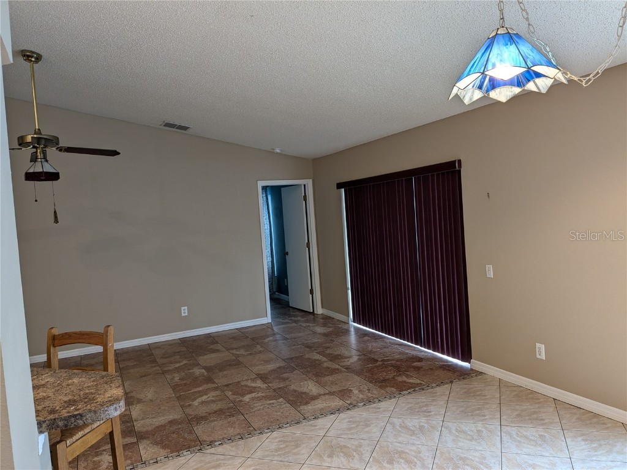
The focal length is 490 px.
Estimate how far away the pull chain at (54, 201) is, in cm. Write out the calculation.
Opposite edges: (53, 182), (56, 224)
Physical span ≈ 37.7 cm
Apparent span = √((56 − 53)² + (224 − 182)²) = 42 px
Distance = focal length × physical span / apparent span = 490 × 37.7 / 42 = 439.8 cm
